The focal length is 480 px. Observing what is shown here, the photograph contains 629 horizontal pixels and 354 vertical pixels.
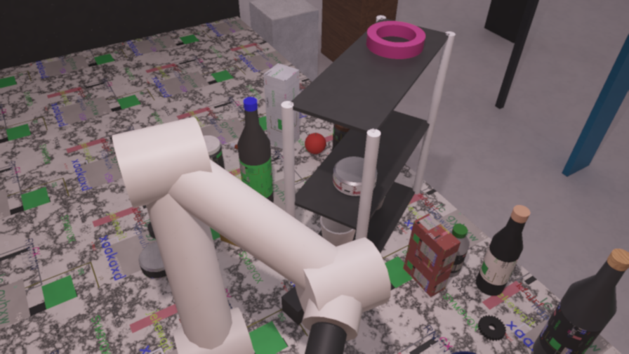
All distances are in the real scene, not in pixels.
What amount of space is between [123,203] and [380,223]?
64.7 cm

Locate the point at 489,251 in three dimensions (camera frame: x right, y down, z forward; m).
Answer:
(0.354, 0.151, 0.972)

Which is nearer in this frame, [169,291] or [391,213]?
[169,291]

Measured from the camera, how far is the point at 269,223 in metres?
0.641

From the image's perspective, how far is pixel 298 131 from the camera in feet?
4.602

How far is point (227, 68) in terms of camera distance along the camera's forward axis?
172.5cm

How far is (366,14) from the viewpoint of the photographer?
109.49 inches

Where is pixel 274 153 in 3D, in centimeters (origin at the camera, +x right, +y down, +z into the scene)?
(-11.5, -6.7, 137.2)

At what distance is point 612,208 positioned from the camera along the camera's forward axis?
2.230 meters

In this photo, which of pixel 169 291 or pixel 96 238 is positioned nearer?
pixel 169 291

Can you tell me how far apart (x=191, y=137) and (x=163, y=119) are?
92.5cm

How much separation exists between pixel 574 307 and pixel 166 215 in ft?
2.189

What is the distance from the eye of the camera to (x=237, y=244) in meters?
0.655

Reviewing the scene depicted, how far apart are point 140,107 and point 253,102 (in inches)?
26.30

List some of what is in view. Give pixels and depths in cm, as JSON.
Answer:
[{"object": "gear", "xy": [490, 332], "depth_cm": 95.2}, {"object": "box", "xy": [276, 93], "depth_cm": 126.9}, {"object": "bottle", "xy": [583, 310], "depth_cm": 78.4}]

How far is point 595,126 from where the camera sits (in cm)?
219.8

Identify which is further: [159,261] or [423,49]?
[159,261]

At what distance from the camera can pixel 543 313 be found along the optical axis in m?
0.997
